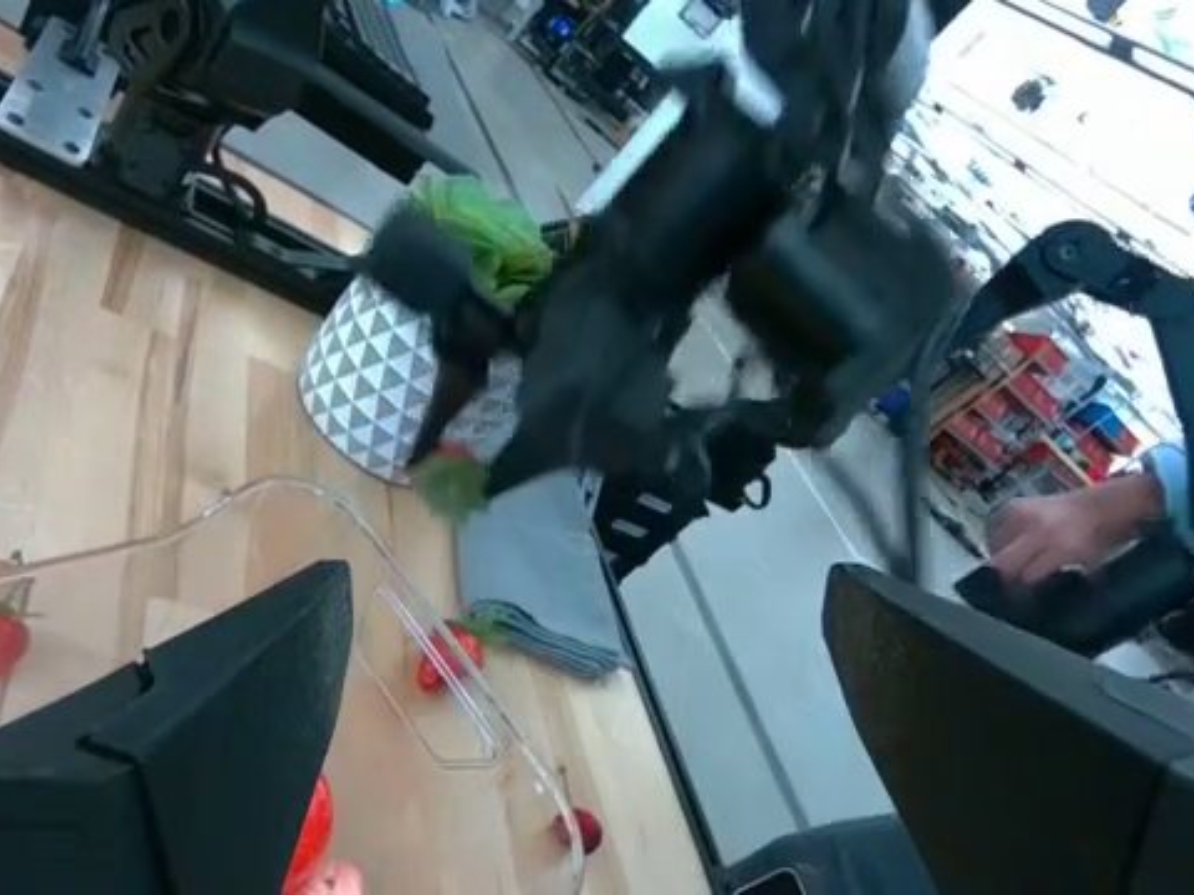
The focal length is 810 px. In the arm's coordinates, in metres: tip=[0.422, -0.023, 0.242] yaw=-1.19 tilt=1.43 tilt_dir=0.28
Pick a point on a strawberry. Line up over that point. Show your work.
Strawberry: pixel (431, 674)
Spot straight below the gripper: below the picture
Offset right in the picture ≈ 0.088 m
Offset up in the picture ≈ 0.216 m
Picture right, in the arm's axes = (cos(yaw), sin(yaw)) = (cos(-1.19), sin(-1.19)) = (0.372, -0.928)
Picture up, in the arm's axes = (-sin(yaw), cos(yaw)) = (0.928, 0.372)
Move = offset right × picture right + offset up × picture up = 0.088 × (0.372, -0.928) + 0.216 × (0.928, 0.372) = (0.233, -0.001) m
Goal = tip + move = (0.422, -0.023) + (0.233, -0.001) = (0.655, -0.024) m
Length of the move = √(0.233² + (-0.001)²) = 0.233 m
Already lined up (within 0.02 m)? 0.233 ≥ 0.02, so no
